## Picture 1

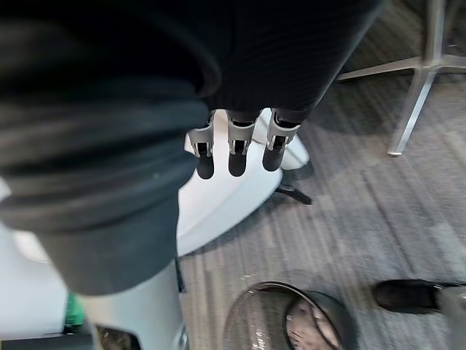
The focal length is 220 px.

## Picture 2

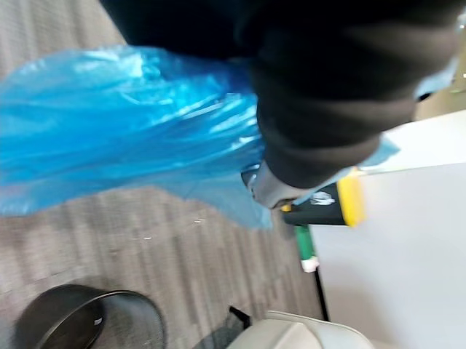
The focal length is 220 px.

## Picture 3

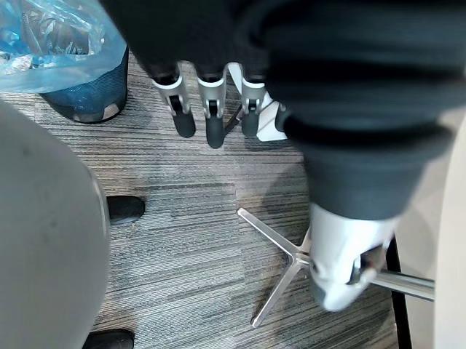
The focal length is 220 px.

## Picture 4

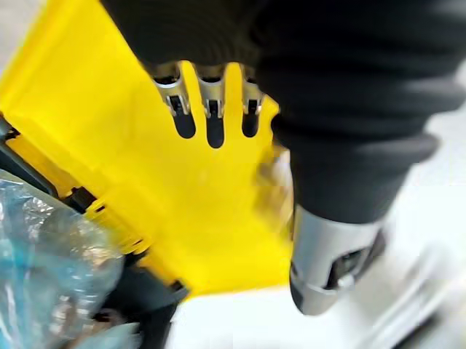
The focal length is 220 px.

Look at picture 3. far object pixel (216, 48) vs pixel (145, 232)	Pixel (145, 232)
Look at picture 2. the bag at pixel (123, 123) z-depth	10.4 cm
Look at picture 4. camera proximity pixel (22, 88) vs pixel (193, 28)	Pixel (193, 28)
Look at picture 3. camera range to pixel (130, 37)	6.8 cm
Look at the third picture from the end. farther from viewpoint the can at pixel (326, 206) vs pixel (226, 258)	The can at pixel (326, 206)
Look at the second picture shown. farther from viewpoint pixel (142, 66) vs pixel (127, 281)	Pixel (127, 281)
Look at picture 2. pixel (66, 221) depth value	57.3 cm
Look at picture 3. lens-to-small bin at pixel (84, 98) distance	42.5 cm
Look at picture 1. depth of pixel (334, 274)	58.2 cm
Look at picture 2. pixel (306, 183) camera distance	9.2 cm
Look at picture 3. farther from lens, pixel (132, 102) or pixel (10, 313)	Pixel (132, 102)
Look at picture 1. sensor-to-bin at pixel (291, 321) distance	55.4 cm
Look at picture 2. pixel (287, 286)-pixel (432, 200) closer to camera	Pixel (432, 200)
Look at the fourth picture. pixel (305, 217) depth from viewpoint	8.4 cm
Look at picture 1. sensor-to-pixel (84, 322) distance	111.7 cm
